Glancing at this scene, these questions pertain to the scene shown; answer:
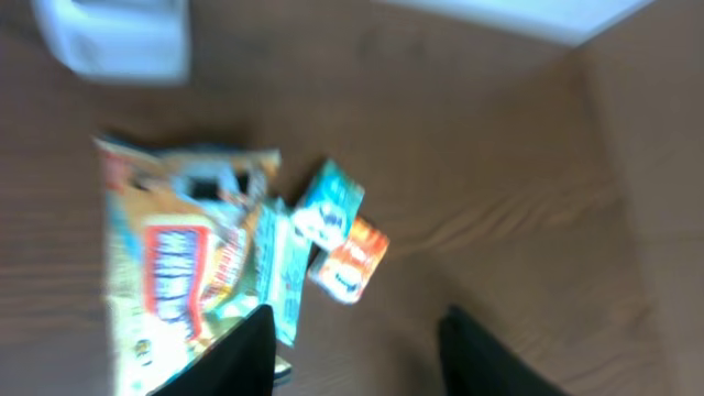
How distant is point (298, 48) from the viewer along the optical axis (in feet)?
1.31

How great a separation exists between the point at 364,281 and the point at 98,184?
24.4cm

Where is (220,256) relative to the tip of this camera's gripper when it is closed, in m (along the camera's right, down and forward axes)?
(-0.096, 0.008, 0.161)

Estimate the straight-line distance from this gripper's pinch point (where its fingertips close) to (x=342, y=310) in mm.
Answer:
281

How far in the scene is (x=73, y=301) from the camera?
0.860ft

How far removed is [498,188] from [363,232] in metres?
0.26

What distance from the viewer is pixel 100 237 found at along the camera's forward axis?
0.28 metres

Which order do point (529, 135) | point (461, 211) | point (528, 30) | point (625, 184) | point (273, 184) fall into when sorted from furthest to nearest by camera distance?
point (625, 184) → point (528, 30) → point (529, 135) → point (461, 211) → point (273, 184)

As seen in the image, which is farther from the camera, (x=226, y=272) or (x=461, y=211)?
(x=461, y=211)

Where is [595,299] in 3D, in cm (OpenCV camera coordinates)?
(39.7, 16.7, 58.5)

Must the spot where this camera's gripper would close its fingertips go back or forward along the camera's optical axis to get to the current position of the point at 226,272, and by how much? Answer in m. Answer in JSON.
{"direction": "forward", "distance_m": 0.166}

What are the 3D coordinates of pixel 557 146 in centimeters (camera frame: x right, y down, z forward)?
(35.0, -9.0, 61.6)

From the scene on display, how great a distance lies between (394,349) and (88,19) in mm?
394

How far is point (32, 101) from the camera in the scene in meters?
0.27

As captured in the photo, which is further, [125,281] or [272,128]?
[272,128]

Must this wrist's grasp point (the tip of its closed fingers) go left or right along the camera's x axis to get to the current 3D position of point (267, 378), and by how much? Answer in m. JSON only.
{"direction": "left", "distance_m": 0.021}

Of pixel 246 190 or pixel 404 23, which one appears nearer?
pixel 246 190

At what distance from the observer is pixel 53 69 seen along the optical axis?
283 millimetres

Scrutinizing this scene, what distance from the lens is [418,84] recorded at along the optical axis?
48.0 cm

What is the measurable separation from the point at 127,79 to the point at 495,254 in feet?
1.53

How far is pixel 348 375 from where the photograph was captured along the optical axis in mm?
354

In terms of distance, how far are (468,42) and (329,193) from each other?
1.230 ft

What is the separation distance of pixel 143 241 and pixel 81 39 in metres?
0.16

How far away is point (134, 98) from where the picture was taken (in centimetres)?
30.8

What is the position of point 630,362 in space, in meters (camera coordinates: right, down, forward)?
(0.469, 0.279, 0.601)

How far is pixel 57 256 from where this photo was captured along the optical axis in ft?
0.86

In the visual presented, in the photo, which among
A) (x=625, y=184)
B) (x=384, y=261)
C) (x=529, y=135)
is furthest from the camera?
(x=625, y=184)
